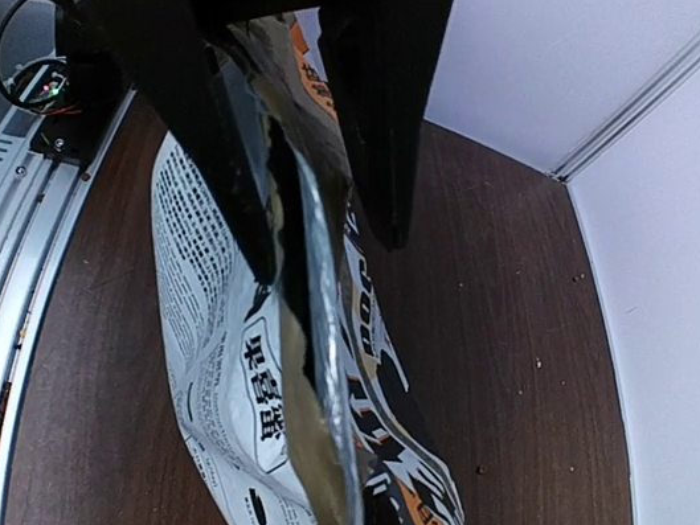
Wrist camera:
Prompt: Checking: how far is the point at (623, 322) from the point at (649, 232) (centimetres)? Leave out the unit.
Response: 15

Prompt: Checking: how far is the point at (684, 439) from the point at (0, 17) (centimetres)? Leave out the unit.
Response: 108

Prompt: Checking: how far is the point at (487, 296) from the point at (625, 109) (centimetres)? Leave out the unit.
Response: 47

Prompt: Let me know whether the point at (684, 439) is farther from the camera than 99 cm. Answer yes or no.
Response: no

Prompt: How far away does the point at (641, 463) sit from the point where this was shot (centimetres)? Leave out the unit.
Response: 50

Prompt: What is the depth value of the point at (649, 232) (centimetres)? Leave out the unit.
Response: 60

